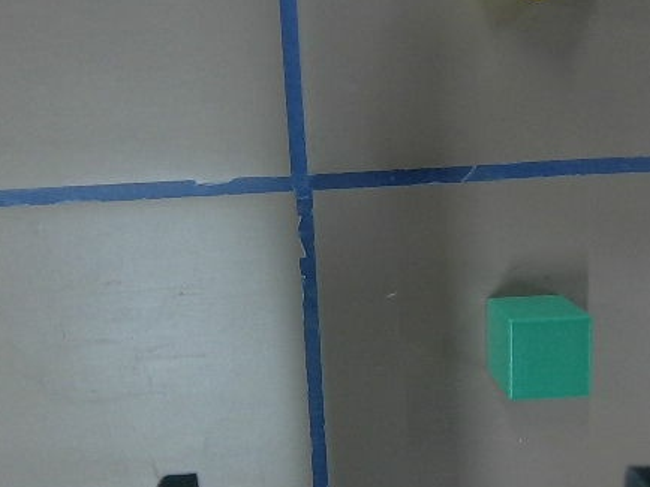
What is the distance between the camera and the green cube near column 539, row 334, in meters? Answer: 0.397 m.
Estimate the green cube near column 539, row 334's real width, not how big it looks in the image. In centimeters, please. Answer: 6.2 cm.
